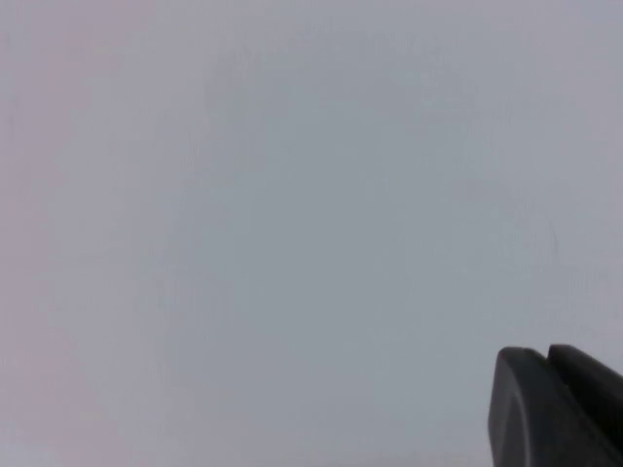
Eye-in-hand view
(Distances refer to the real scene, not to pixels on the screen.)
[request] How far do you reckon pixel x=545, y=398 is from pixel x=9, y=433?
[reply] 58.7 cm.
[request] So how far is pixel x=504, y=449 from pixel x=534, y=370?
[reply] 1.7 cm.
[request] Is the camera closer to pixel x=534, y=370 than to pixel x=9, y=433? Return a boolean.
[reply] True
